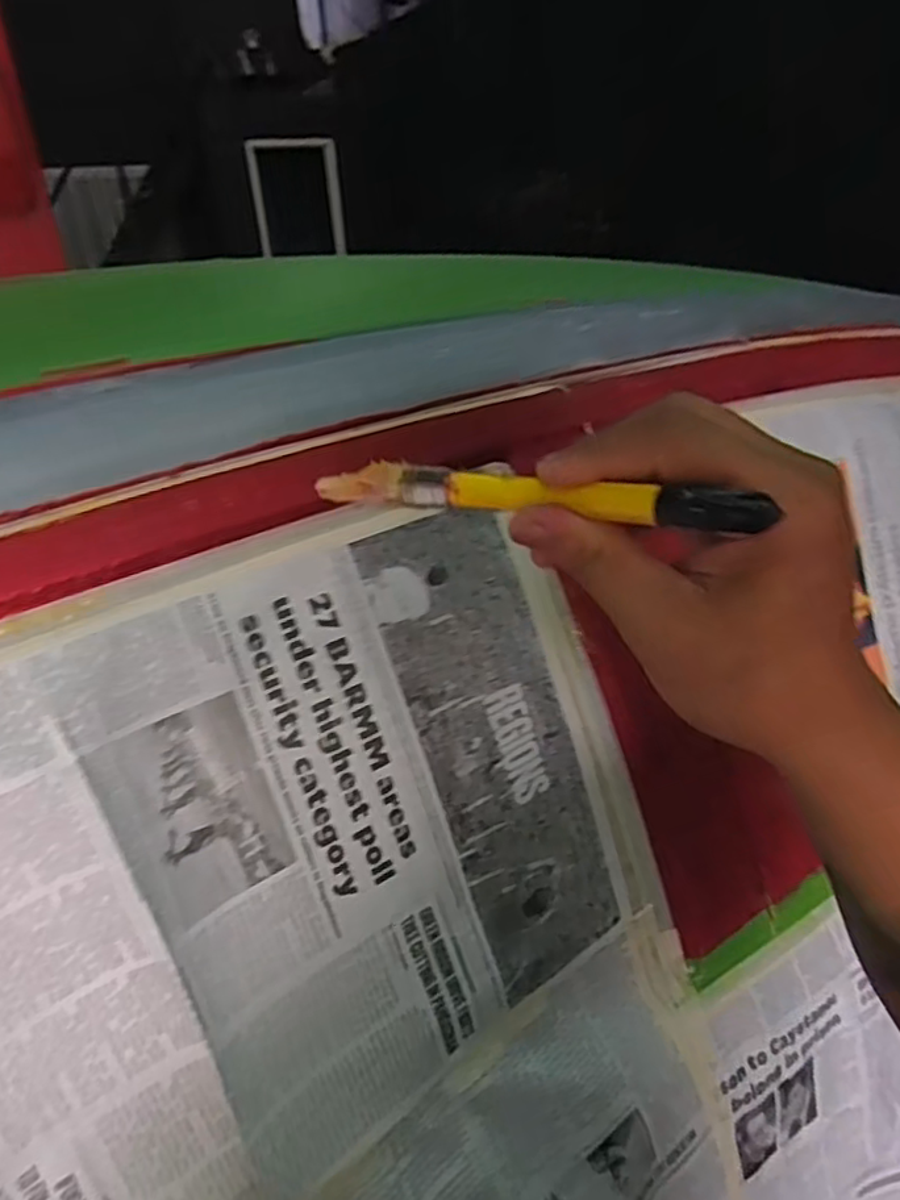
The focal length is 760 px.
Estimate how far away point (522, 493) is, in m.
0.254
